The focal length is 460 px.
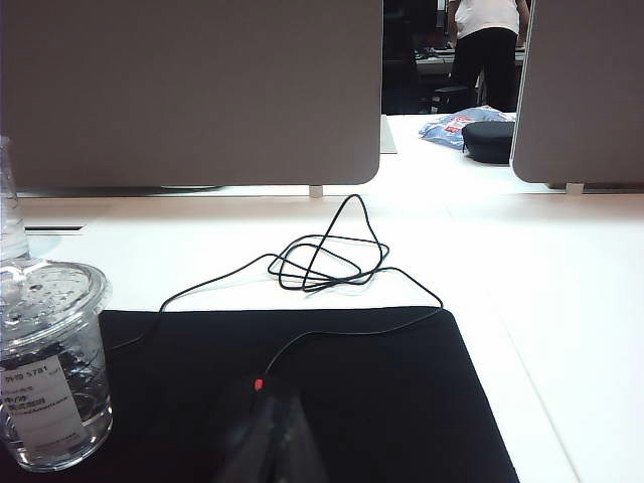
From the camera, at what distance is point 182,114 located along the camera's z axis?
686mm

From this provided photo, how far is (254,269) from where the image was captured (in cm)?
52.3

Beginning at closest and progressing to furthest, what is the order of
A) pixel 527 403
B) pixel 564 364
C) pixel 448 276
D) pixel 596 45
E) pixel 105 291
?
pixel 105 291
pixel 527 403
pixel 564 364
pixel 448 276
pixel 596 45

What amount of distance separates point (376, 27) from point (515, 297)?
0.398 metres

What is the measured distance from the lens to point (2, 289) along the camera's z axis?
27.0cm

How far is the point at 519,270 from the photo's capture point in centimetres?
50.4

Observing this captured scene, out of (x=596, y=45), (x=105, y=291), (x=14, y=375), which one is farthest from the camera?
(x=596, y=45)

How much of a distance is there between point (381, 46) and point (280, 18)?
0.142 m

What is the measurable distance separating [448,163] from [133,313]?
2.164 feet

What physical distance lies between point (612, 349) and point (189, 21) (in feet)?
2.051

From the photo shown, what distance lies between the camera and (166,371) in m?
0.363

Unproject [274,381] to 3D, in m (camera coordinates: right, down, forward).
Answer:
(-0.038, 0.100, 0.322)

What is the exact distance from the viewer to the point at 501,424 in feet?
1.021

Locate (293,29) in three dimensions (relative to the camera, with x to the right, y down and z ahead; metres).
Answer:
(-0.047, -0.285, 0.624)

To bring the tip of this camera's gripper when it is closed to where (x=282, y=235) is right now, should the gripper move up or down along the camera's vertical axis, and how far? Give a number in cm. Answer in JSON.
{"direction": "up", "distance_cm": 4.3}

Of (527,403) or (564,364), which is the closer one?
(527,403)

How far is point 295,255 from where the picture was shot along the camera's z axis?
555 mm

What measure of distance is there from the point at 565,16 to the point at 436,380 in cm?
52.6

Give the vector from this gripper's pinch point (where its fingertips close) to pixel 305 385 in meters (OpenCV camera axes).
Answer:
(-0.008, 0.072, 0.248)

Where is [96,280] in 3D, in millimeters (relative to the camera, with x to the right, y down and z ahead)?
(-141, 24, 280)

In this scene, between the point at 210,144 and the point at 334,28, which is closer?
the point at 334,28

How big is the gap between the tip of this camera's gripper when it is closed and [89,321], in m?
0.211

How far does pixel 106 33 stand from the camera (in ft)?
2.101

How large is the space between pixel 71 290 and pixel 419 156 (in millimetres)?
789

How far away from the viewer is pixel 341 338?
39.6cm

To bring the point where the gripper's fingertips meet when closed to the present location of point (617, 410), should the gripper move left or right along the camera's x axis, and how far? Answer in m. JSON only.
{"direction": "right", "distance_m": 0.211}
